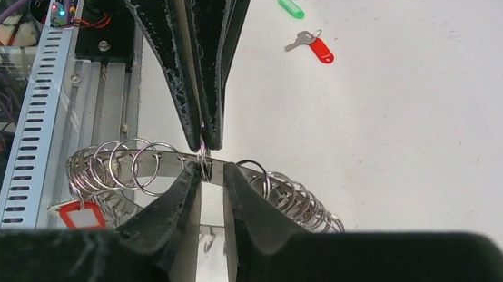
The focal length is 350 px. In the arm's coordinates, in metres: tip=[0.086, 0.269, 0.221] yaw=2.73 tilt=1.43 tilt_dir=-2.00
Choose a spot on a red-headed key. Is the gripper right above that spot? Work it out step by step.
Red-headed key: at (316, 46)
Where the gripper would land: (212, 169)
Offset right in the image ≈ 0.165 m
Offset up in the image ≈ 0.288 m
Image right, in the arm's axes = (cos(yaw), sin(yaw)) = (cos(2.73), sin(2.73)) = (-0.916, 0.400)
Image up, in the arm's axes = (-sin(yaw), cos(yaw)) = (-0.400, -0.916)
Move = offset right × image right + offset up × image up = 0.165 × (-0.916, 0.400) + 0.288 × (-0.400, -0.916) = (-0.266, -0.198) m
Goal = tip + move = (0.086, 0.269) + (-0.266, -0.198) = (-0.180, 0.071) m
Length of the move = √((-0.266)² + (-0.198)²) = 0.332 m
Lined up (within 0.02 m)? 0.332 ≥ 0.02, so no
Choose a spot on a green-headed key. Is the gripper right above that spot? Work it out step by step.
Green-headed key: at (290, 3)
Where the gripper would land: (212, 169)
Offset right in the image ≈ 0.135 m
Offset up in the image ≈ 0.372 m
Image right, in the arm's axes = (cos(yaw), sin(yaw)) = (cos(2.73), sin(2.73)) = (-0.916, 0.400)
Image up, in the arm's axes = (-sin(yaw), cos(yaw)) = (-0.400, -0.916)
Move = offset right × image right + offset up × image up = 0.135 × (-0.916, 0.400) + 0.372 × (-0.400, -0.916) = (-0.272, -0.287) m
Goal = tip + move = (0.086, 0.269) + (-0.272, -0.287) = (-0.186, -0.018) m
Length of the move = √((-0.272)² + (-0.287)²) = 0.395 m
Lined up (within 0.02 m)? 0.395 ≥ 0.02, so no
